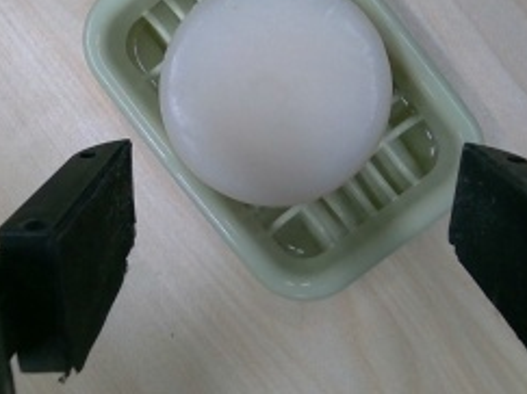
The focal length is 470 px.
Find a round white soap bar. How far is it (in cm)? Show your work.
Pixel: (276, 87)
Opposite edges: (172, 38), (375, 139)
Size in the image = √((375 - 172)² + (139 - 38)²) = 227 px
True size ≈ 6.1 cm
Depth = focal length · true size / size in the image = 470 · 6.1 / 227 = 12.6 cm
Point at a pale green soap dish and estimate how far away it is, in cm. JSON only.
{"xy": [116, 37], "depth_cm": 14.8}
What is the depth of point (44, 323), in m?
0.068
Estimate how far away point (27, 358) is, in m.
0.070
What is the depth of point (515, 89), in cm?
16.8
